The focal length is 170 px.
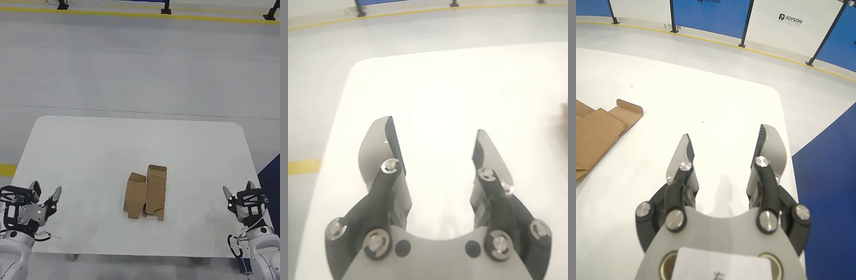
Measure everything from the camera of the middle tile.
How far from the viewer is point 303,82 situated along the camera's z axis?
1.768 meters

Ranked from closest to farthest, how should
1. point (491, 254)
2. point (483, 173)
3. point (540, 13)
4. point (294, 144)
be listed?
point (491, 254)
point (483, 173)
point (294, 144)
point (540, 13)

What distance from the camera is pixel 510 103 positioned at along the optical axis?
14.34 inches

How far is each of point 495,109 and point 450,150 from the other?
147mm

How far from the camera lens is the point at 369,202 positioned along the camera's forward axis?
0.254ft

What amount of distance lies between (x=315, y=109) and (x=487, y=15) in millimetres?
2601

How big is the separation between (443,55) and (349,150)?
0.380m

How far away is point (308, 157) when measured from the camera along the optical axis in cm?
124.0

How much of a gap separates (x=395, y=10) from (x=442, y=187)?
3.299 meters

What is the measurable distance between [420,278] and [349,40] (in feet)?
9.144

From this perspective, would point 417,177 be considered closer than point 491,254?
No

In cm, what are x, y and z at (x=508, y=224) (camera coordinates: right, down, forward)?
(3.3, 3.5, 6.5)

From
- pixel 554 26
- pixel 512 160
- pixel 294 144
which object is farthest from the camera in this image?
pixel 554 26

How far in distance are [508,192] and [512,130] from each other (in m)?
0.272

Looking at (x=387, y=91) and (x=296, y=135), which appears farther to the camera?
(x=296, y=135)

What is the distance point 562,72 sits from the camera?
41.0cm

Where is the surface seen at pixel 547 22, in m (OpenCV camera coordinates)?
(1.674, -1.651, 2.048)

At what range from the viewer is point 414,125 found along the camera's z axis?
354 millimetres

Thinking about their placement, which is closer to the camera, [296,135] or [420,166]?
[420,166]

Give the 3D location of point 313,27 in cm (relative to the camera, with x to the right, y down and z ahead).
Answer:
(-188.8, -184.0, 262.4)

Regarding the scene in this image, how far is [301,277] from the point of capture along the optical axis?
0.223 meters

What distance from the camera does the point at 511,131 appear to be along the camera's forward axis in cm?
32.2

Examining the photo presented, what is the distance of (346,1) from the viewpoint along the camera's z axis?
2473 millimetres
